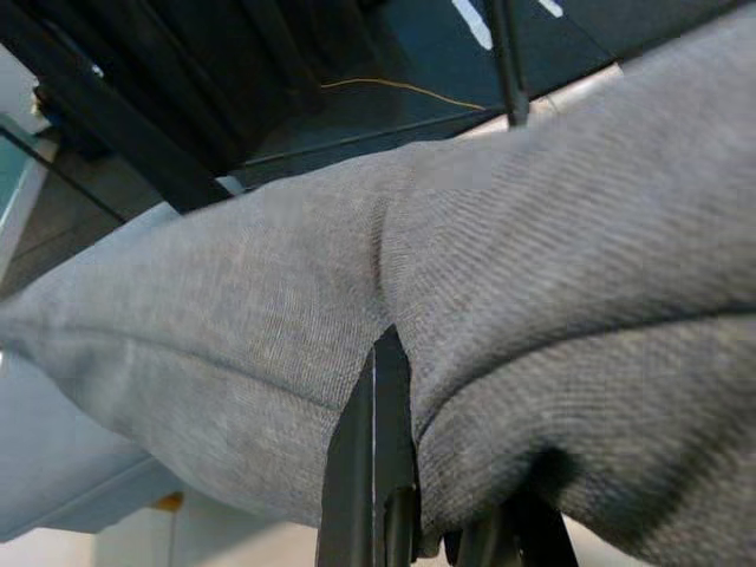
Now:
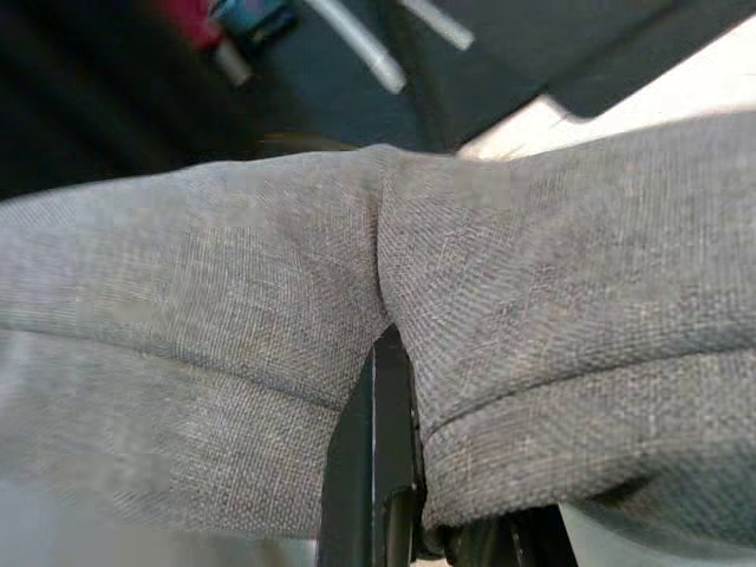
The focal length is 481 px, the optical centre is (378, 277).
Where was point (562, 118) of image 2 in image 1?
hidden
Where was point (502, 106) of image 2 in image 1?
[576, 70]
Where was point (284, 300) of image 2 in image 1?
moved
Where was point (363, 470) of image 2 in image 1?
on the gripper
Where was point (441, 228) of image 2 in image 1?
moved
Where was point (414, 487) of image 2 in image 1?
on the gripper
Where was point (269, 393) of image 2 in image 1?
moved
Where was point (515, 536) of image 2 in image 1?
on the gripper
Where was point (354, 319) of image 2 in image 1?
moved
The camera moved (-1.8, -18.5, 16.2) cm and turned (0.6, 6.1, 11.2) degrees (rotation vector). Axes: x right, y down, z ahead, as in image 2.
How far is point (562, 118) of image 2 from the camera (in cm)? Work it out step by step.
Match in image 1: hidden, so can't triangulate
Depth: about 91.0 cm
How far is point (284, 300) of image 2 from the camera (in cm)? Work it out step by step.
Match in image 1: it moved, so can't triangulate
Depth: about 10.7 cm
